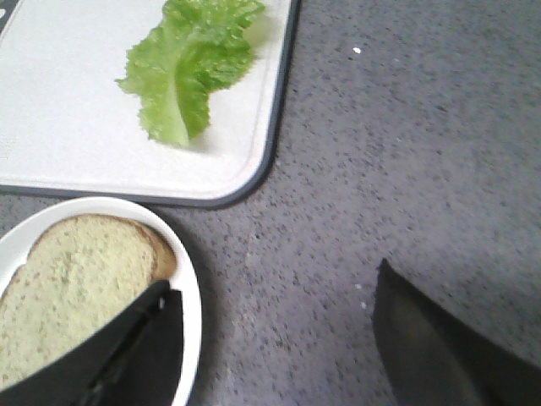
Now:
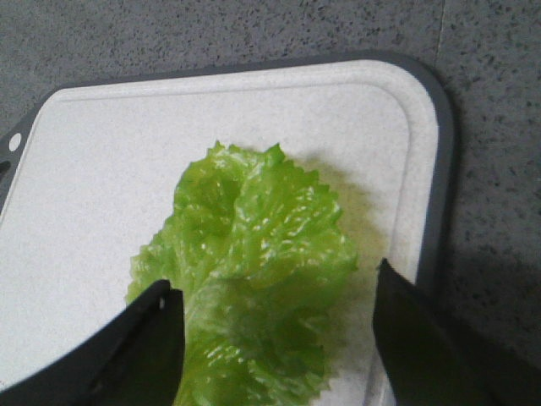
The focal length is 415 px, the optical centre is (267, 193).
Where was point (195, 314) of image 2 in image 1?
[185, 45]
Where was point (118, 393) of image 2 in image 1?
on the gripper
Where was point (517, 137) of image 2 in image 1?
out of view
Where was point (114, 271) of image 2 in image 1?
[111, 63]
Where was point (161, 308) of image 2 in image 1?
on the gripper
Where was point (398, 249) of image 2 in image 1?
[280, 23]
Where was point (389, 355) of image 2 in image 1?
on the gripper
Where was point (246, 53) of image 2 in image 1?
out of view
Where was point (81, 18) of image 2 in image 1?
out of view
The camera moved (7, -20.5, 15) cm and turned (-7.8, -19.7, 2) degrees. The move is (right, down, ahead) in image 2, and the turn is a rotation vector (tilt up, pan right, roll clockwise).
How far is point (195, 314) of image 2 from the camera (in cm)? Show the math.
Same point in image 1: (185, 45)
Lens distortion: small
Without the rotation = (185, 45) rotated by (7.8, 19.7, -2) degrees = (322, -20)
Parallax in y = -20 - 314 = -334 px
Pixels from centre = -20 - 193 = -213 px
Depth = (focal length * move down - pixels from centre * move ahead) / parallax = (415 * (-20.5) - (-213) * 15) / (-334) = (-8507.5 - (-3195)) / (-334) = -5312.5 / (-334) = 15.9 cm
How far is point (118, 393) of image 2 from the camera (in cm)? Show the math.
Same point in image 1: it moves with the camera, so can't triangulate
Depth by eye: about 7.4 cm
